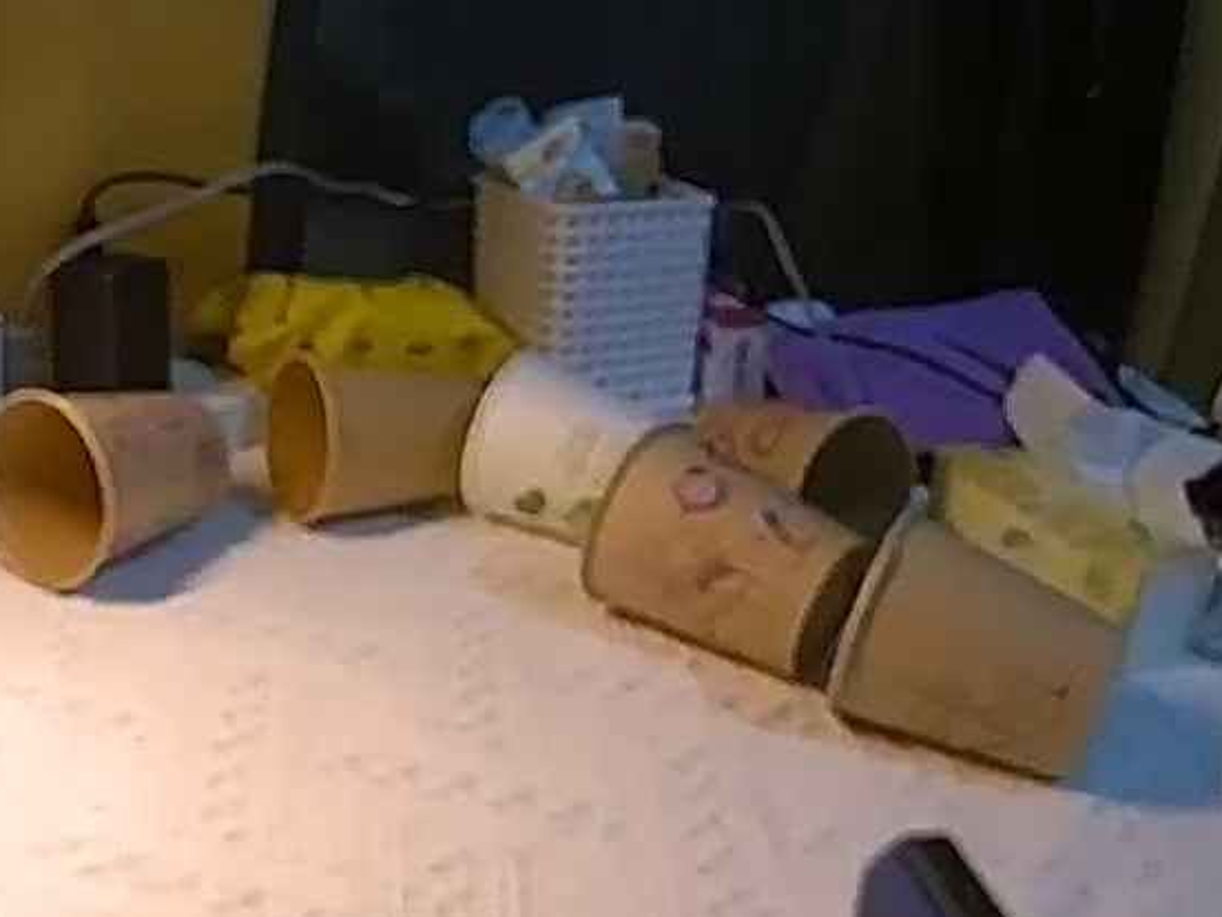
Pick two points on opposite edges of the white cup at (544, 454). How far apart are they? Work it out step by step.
Real span ≈ 6.5 cm
Opposite edges: (509, 521), (586, 379)
Span in the image = sqrt((586 - 509)^2 + (521 - 379)^2) = 162 px
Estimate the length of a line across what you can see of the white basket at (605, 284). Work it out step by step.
Real span ≈ 12.0 cm
Opposite edges: (477, 273), (703, 301)
Span in the image = sqrt((703 - 477)^2 + (301 - 273)^2) = 228 px
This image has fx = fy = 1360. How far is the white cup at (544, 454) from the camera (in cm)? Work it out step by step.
Depth = focal length * real span / span in the image = 1360 * 6.5 / 162 = 54.6 cm
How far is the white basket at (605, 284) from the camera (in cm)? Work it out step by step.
Depth = focal length * real span / span in the image = 1360 * 12.0 / 228 = 71.6 cm
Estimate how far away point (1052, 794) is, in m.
0.39
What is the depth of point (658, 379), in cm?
70.2
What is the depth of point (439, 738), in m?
0.42
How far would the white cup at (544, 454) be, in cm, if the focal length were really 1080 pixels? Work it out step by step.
Depth = focal length * real span / span in the image = 1080 * 6.5 / 162 = 43.3 cm
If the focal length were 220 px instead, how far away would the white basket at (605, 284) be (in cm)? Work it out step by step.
Depth = focal length * real span / span in the image = 220 * 12.0 / 228 = 11.6 cm
